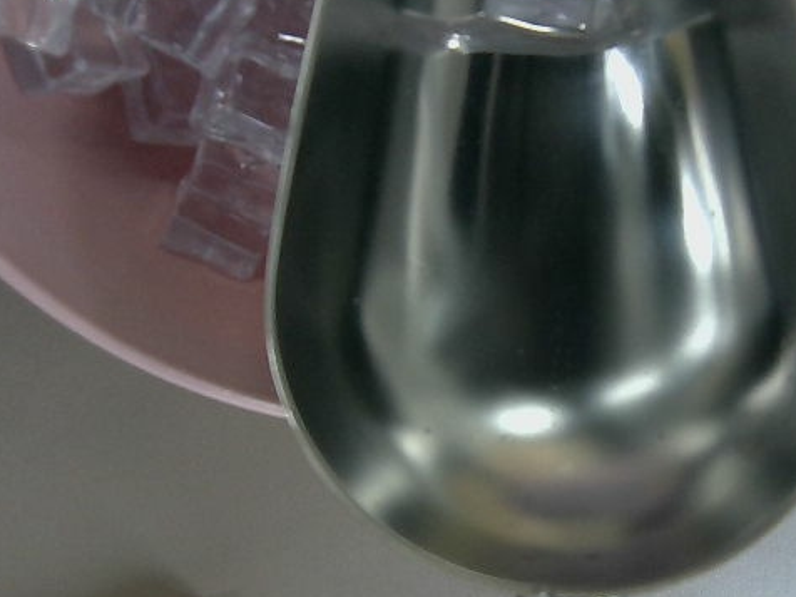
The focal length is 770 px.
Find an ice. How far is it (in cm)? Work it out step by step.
Pixel: (104, 57)
Endpoints: (15, 81), (130, 35)
Span in the image = sqrt((130 - 15)^2 + (81 - 35)^2) = 124 px
Physical span ≈ 2.5 cm
Distance from the camera = focal length * physical span / span in the image = 770 * 2.5 / 124 = 15.5 cm
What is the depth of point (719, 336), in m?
0.142
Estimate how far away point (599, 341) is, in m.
0.142
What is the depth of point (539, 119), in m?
0.148
